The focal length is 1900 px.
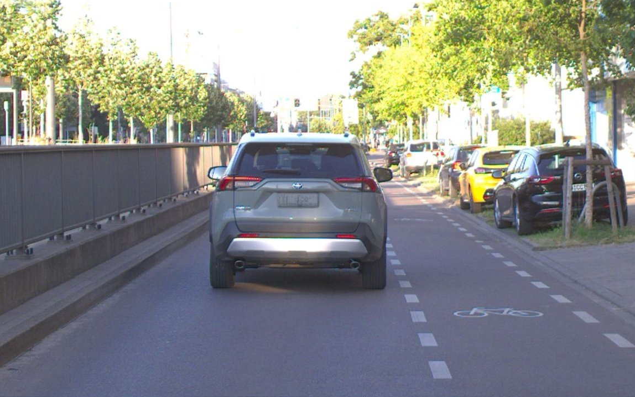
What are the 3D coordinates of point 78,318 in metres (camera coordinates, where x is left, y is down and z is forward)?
(2.00, 1.00, 15.94)

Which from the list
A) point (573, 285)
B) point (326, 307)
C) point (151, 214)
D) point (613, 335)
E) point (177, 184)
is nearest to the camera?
point (613, 335)

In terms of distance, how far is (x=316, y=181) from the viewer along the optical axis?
738 inches

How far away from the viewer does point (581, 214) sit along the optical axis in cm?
2886

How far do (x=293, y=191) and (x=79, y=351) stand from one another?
4782 mm

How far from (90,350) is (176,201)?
1553cm

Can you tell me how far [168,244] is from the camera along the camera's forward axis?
25.7m

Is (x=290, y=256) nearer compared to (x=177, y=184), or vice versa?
(x=290, y=256)

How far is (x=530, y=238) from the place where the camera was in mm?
31353

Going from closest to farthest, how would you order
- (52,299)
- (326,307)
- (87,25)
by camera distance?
(52,299), (326,307), (87,25)

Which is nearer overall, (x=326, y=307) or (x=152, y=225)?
(x=326, y=307)

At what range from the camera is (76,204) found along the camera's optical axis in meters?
19.6

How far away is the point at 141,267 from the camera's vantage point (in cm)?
2135

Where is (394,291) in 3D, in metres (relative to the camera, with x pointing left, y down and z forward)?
(-0.79, 0.95, 19.46)

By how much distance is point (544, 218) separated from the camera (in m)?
32.0

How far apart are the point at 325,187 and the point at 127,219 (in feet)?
18.9

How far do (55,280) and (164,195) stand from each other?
1116 centimetres

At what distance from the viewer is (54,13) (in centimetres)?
6261

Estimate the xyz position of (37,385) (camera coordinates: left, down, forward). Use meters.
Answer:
(1.83, 1.21, 12.47)

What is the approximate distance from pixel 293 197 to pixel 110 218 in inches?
169

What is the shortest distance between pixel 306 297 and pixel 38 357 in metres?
5.74

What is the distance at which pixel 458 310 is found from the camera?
59.0 ft

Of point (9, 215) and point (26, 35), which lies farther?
point (26, 35)
